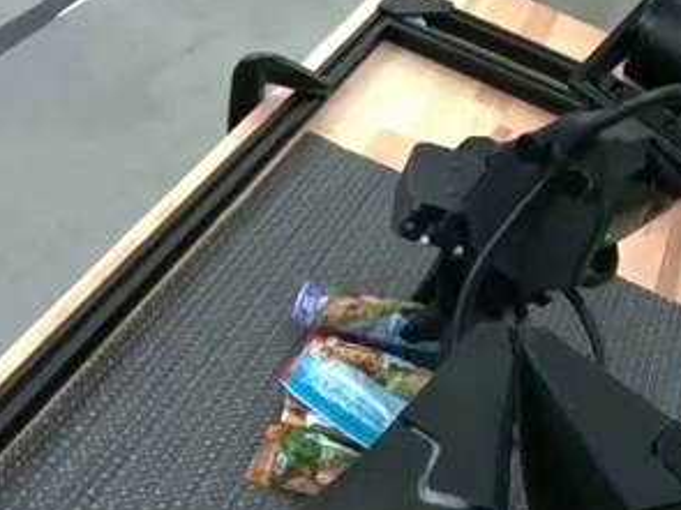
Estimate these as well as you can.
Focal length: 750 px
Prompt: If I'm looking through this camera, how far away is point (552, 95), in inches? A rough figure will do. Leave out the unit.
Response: 27

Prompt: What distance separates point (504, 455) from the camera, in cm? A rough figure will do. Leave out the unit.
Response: 7

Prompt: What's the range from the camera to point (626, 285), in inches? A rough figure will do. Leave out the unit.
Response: 22

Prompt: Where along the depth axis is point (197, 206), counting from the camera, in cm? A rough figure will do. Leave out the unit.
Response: 55

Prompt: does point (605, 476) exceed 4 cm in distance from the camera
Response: yes

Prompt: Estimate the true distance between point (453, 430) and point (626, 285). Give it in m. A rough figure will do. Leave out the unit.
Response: 0.54

